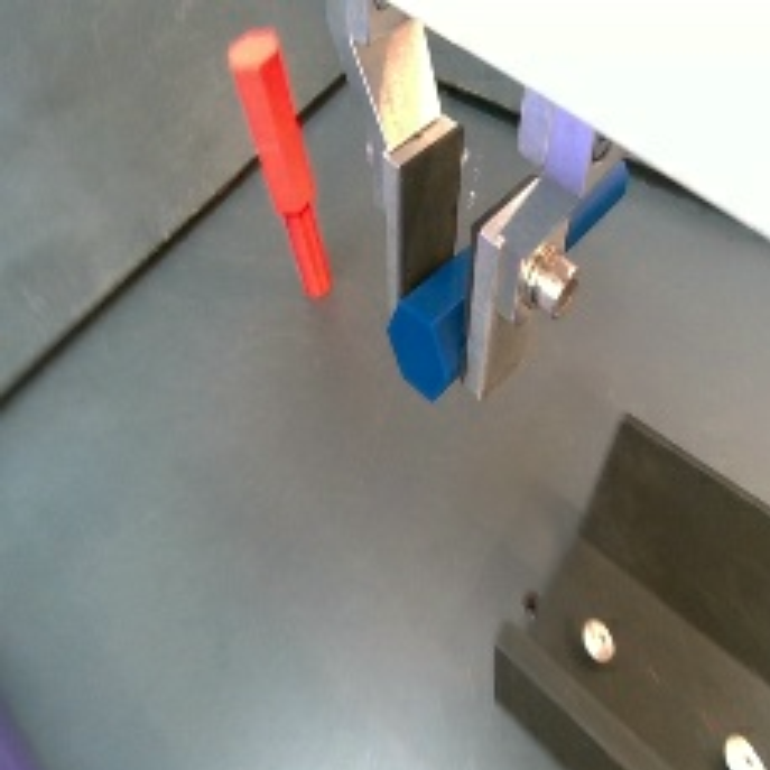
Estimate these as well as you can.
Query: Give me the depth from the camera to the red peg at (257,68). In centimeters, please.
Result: 21.1 cm
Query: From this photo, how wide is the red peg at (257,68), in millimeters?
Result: 20 mm
